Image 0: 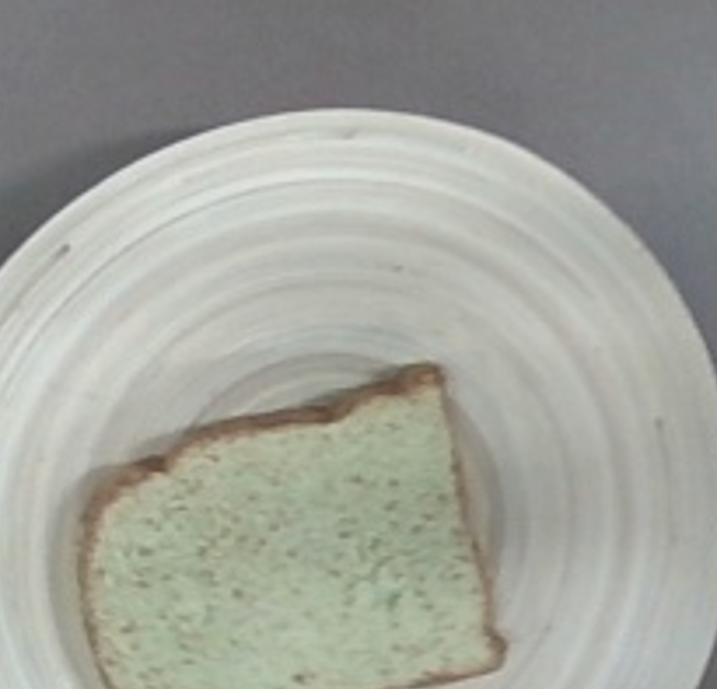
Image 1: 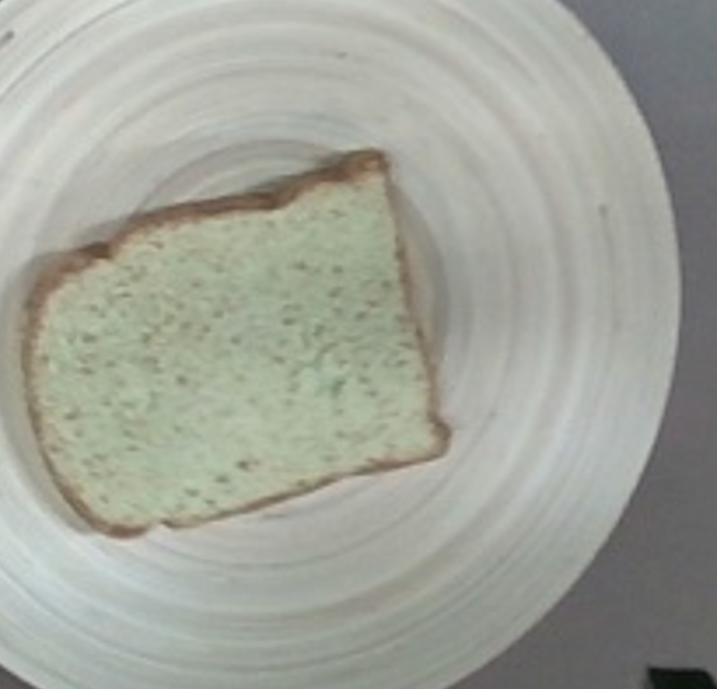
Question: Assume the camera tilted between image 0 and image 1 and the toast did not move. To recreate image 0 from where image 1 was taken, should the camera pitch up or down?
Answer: up

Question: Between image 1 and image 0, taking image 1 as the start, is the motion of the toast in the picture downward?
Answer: yes

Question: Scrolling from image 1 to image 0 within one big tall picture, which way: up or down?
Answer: up

